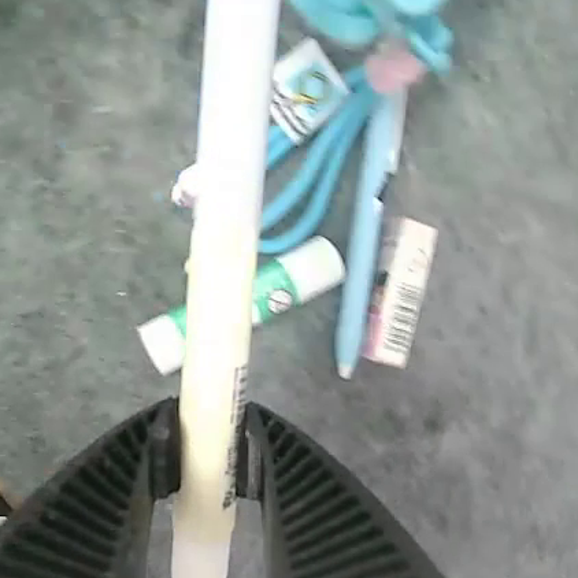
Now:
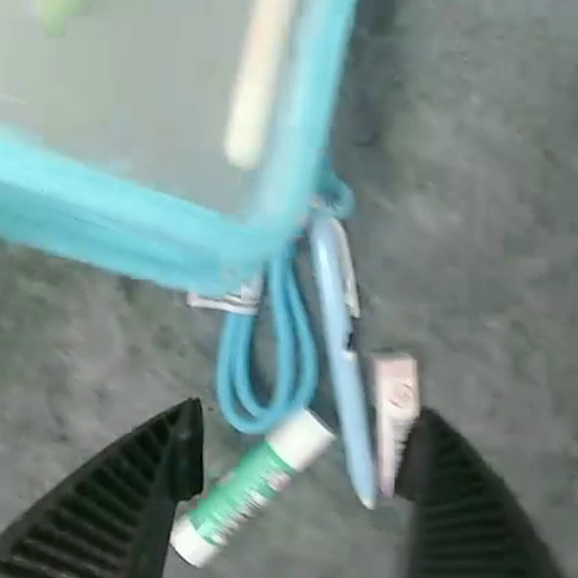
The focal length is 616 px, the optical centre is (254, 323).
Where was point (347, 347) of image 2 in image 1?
[377, 198]
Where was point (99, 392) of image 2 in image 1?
[112, 142]
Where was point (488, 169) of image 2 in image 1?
[534, 93]
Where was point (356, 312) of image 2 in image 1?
[394, 170]
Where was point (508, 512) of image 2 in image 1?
on the gripper
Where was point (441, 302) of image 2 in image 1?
[464, 196]
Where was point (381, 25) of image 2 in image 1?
out of view
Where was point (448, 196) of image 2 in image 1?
[498, 101]
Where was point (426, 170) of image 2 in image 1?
[489, 68]
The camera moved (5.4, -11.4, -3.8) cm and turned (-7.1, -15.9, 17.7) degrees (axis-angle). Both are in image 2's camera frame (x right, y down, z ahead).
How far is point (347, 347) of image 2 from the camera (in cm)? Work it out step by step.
In image 1: (377, 198)
Lens distortion: small
Without the rotation = (377, 198) rotated by (7.1, 15.9, -17.7) degrees = (512, 36)
Disparity in y = 36 - 347 = -311 px
Pixels from centre = 36 - 323 = -287 px
Depth = (focal length × move down - pixels from centre × move ahead) / disparity = (616 × (-11.4) - (-287) × (-3.8)) / (-311) = (-7022.4 - 1090.6) / (-311) = -8113 / (-311) = 26.1 cm
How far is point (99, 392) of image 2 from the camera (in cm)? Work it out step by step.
In image 1: (112, 142)
Lens distortion: small
Without the rotation = (112, 142) rotated by (7.1, 15.9, -17.7) degrees = (221, 92)
Disparity in y = 92 - 392 = -300 px
Pixels from centre = 92 - 323 = -231 px
Depth = (focal length × move down - pixels from centre × move ahead) / disparity = (616 × (-11.4) - (-231) × (-3.8)) / (-300) = (-7022.4 - 877.8) / (-300) = -7900.2 / (-300) = 26.3 cm
